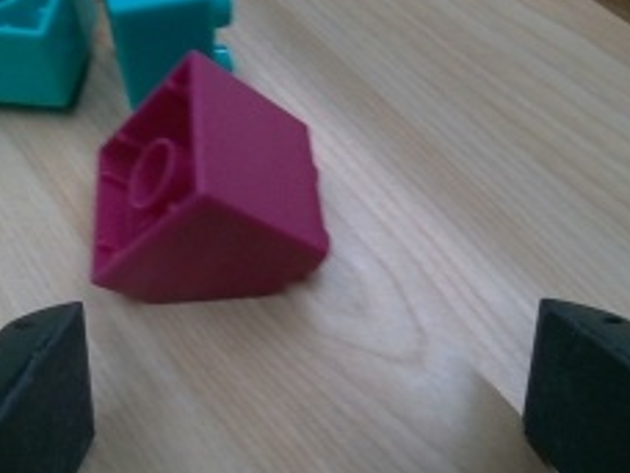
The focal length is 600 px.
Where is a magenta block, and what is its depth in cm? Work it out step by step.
Pixel: (214, 233)
Endpoints: (210, 62), (210, 297)
Span in the image = 297 - 62 = 235 px
Actual span ≈ 4.1 cm
Depth = focal length × actual span / span in the image = 600 × 4.1 / 235 = 10.5 cm
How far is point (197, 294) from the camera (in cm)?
11.1
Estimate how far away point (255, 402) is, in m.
0.104
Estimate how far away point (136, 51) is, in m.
0.113
